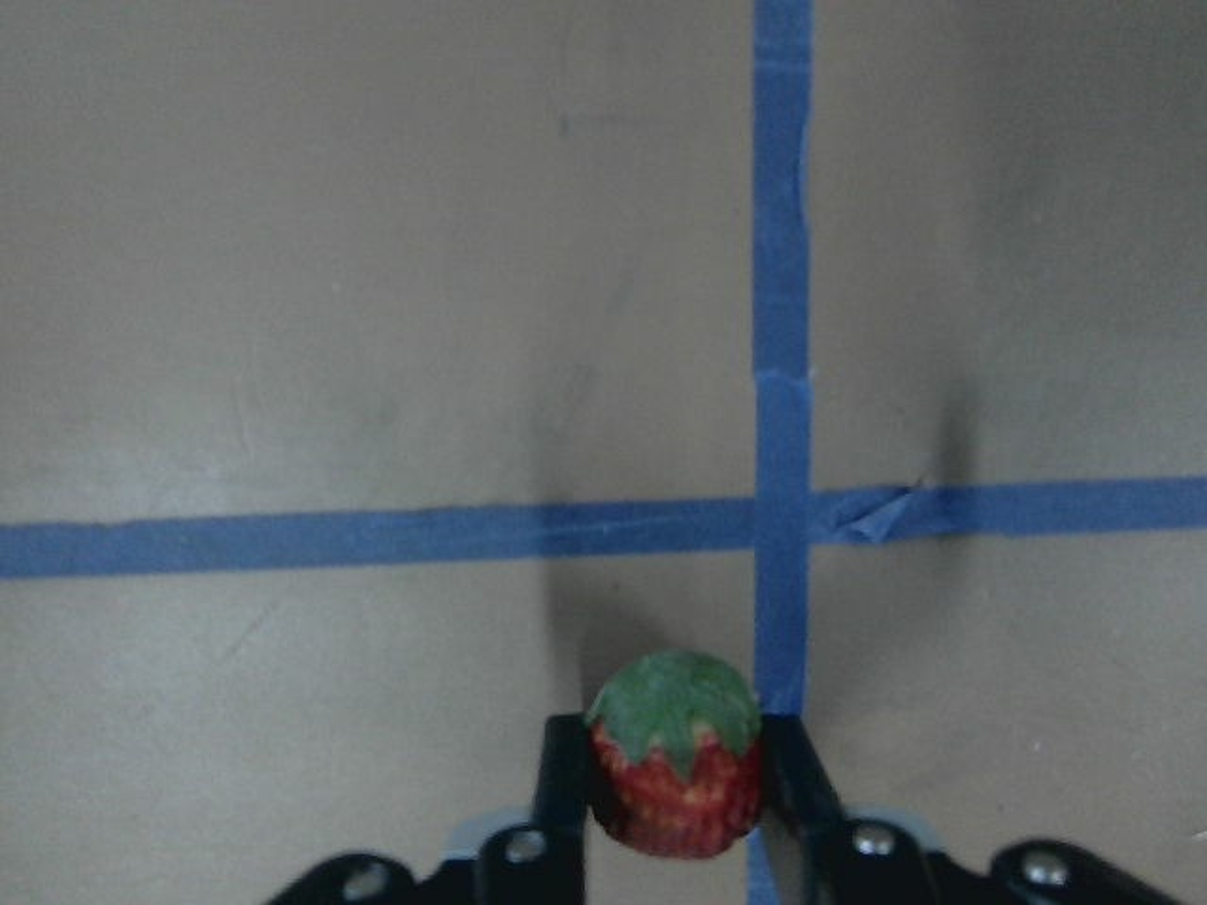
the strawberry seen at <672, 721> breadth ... 2.5cm
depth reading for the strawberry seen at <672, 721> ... 13.2cm
